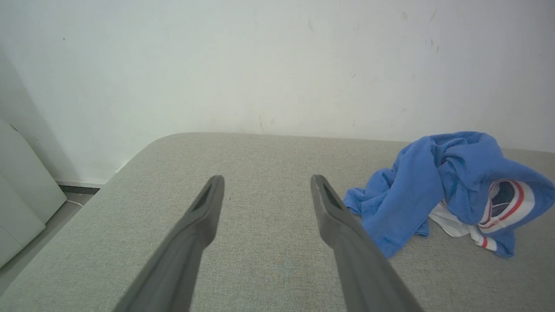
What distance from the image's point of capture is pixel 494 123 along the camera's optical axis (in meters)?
0.564

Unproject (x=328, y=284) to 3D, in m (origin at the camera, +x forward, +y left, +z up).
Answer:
(0.229, -0.055, -0.129)

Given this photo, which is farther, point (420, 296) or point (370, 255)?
point (420, 296)

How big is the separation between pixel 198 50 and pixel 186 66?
5.5 cm

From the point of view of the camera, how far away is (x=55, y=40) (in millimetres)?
538

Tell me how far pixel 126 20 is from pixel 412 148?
679 millimetres

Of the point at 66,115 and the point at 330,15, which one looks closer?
the point at 330,15

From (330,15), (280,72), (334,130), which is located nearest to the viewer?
(330,15)

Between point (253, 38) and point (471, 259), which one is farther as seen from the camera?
point (253, 38)

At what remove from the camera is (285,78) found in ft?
1.811

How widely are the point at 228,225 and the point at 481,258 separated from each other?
0.317 metres

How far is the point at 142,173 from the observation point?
400 millimetres

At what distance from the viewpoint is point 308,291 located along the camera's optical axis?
225 mm

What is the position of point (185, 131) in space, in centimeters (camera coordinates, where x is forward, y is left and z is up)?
(67.3, 29.0, 10.9)

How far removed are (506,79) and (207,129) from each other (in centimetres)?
81.3

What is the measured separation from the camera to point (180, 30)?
1.657ft

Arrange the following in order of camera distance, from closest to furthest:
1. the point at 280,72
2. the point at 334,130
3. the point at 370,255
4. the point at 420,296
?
the point at 370,255 < the point at 420,296 < the point at 280,72 < the point at 334,130

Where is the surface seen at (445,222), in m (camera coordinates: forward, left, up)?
(0.284, -0.229, -0.078)

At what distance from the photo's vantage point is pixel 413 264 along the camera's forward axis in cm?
24.2

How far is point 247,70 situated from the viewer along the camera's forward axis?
549mm

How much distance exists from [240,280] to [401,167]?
0.765 ft

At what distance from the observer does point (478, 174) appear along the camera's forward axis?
0.226 metres

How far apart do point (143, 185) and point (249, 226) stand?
21.8 cm
